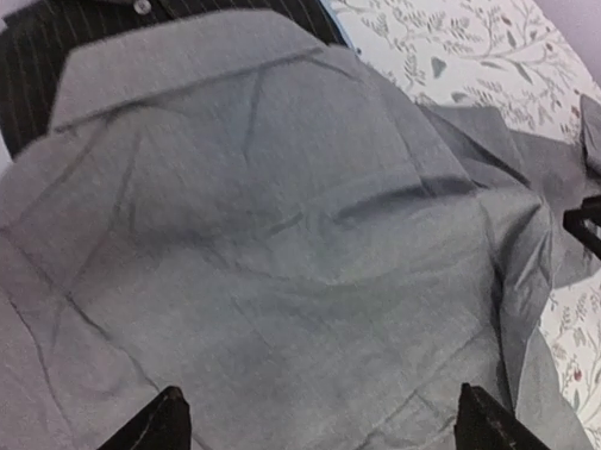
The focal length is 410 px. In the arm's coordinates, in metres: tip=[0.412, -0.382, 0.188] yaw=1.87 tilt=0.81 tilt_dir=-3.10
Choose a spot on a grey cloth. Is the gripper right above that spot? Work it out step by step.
Grey cloth: at (243, 226)
Where the gripper would land: (256, 365)
Offset right in the picture ~ -0.015 m
Offset up in the picture ~ 0.079 m
Picture right, in the arm's axes = (cos(yaw), sin(yaw)) = (cos(1.87), sin(1.87)) = (-0.295, 0.956)
Picture up, in the arm's axes = (-sin(yaw), cos(yaw)) = (-0.956, -0.295)
Move = offset right * picture right + offset up * picture up = -0.015 * (-0.295, 0.956) + 0.079 * (-0.956, -0.295) = (-0.071, -0.038) m
Target = tip + move = (0.412, -0.382) + (-0.071, -0.038) = (0.341, -0.420) m
Distance to move = sqrt((-0.071)**2 + (-0.038)**2) = 0.081 m
Lined up (within 0.02 m)? 0.081 >= 0.02, so no
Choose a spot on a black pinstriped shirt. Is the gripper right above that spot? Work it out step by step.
Black pinstriped shirt: at (96, 0)
Where the gripper would land: (256, 365)
Offset right in the picture ~ -0.135 m
Offset up in the picture ~ 0.227 m
Picture right, in the arm's axes = (cos(yaw), sin(yaw)) = (cos(1.87), sin(1.87)) = (-0.295, 0.956)
Picture up, in the arm's axes = (-sin(yaw), cos(yaw)) = (-0.956, -0.295)
Move = offset right * picture right + offset up * picture up = -0.135 * (-0.295, 0.956) + 0.227 * (-0.956, -0.295) = (-0.177, -0.196) m
Target = tip + move = (0.412, -0.382) + (-0.177, -0.196) = (0.235, -0.578) m
Distance to move = sqrt((-0.177)**2 + (-0.196)**2) = 0.264 m
Lined up (within 0.02 m)? 0.264 >= 0.02, so no
